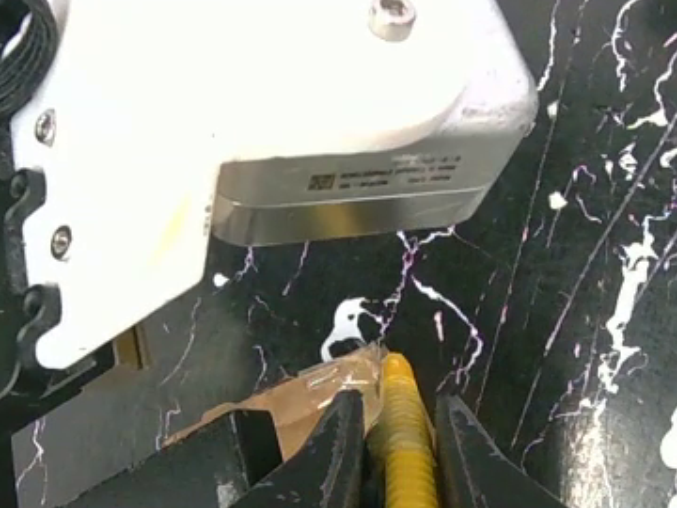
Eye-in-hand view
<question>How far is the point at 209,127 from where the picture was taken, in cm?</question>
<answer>8.9 cm</answer>
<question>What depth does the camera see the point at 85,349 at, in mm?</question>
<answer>104 mm</answer>
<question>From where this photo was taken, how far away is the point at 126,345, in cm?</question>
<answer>11.2 cm</answer>
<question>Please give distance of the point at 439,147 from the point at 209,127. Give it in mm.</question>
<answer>28 mm</answer>
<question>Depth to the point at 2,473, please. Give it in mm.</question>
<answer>135 mm</answer>
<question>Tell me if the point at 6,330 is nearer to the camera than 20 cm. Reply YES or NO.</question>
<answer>YES</answer>
